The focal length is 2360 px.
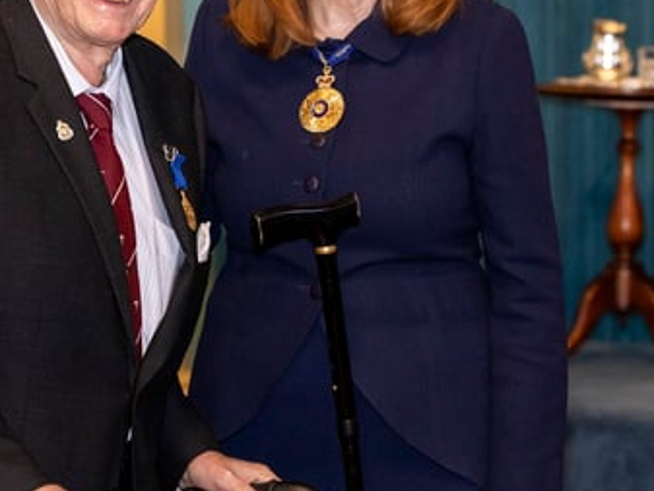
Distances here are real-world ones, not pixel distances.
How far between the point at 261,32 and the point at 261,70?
46 mm

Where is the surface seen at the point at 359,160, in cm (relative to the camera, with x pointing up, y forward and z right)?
(9, 262, 4)

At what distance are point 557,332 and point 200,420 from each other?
41cm

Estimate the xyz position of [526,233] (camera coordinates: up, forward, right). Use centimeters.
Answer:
(1, 258, 22)

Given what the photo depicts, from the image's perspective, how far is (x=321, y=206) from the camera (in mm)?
2368

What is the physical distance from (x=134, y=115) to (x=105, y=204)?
0.18 metres

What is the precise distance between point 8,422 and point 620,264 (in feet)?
14.7

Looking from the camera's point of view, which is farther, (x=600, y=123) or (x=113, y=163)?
(x=600, y=123)

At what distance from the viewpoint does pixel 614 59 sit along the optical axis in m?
6.40

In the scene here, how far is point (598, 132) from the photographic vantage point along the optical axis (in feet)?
23.0

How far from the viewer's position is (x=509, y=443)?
257 centimetres

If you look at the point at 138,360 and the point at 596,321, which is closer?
the point at 138,360

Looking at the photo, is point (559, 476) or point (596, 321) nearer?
point (559, 476)

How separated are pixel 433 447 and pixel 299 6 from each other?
528mm

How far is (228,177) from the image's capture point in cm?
266

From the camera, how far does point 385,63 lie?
8.70ft

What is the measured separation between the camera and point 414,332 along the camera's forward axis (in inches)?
102

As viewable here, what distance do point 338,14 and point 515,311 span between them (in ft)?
1.30

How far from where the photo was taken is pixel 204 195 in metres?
2.68

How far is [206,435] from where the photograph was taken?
101 inches

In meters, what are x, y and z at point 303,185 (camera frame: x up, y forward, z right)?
(0.07, 2.61, -0.03)
